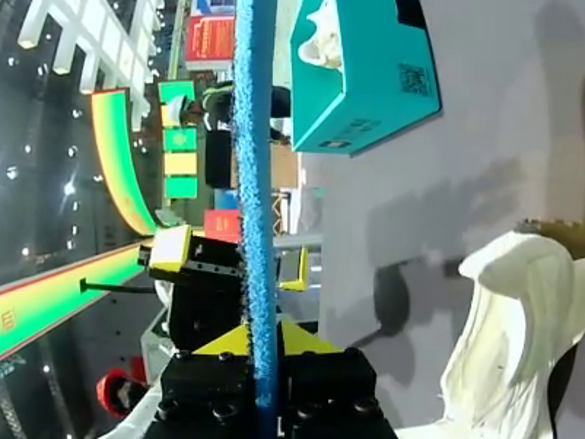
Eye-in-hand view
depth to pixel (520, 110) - 23 cm.
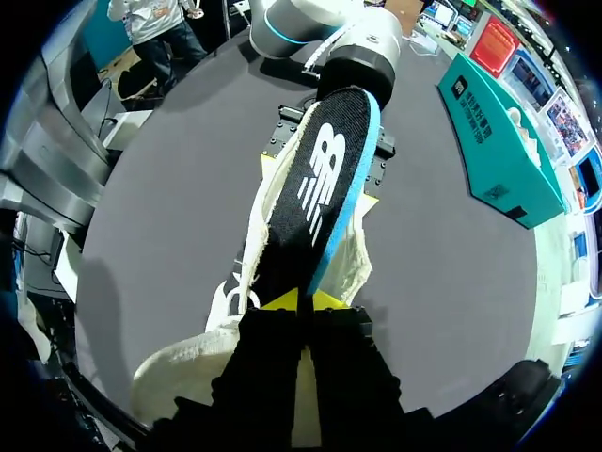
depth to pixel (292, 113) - 19 cm.
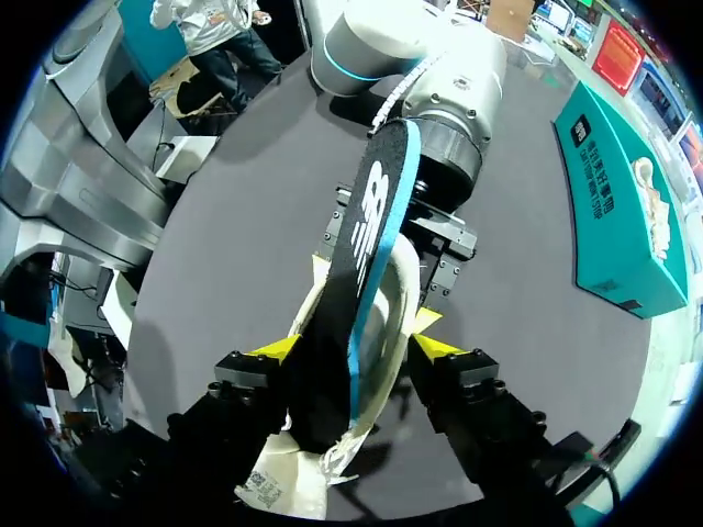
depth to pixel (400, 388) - 20 cm.
